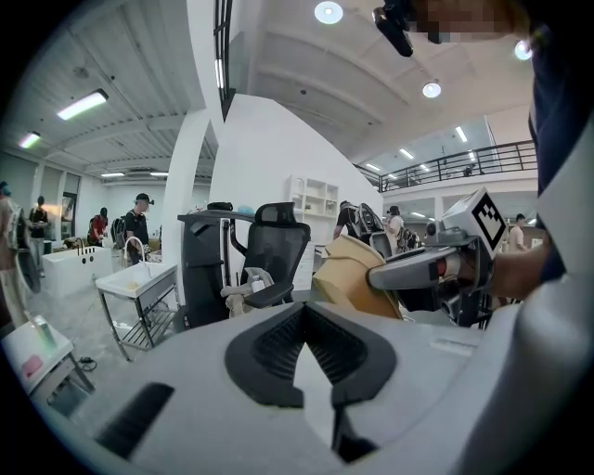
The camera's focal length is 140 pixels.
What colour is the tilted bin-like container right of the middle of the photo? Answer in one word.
Tan
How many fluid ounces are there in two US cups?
There are 16 US fluid ounces in two US cups.
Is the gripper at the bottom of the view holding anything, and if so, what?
No, the gripper doesn't appear to be holding anything.
Estimate the distance between the camera and point 235,218.
3.4 feet
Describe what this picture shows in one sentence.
A fisheye view from a gripper shows a large, bright white room with people standing around, a sink on a metal stand, office seating and an upper level with a railing.
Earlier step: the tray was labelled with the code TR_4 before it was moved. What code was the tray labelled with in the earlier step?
TR_4
Compare the depth of the office chair at pixel 274,250 and point 282,114; which is closer to the camera?
the office chair at pixel 274,250
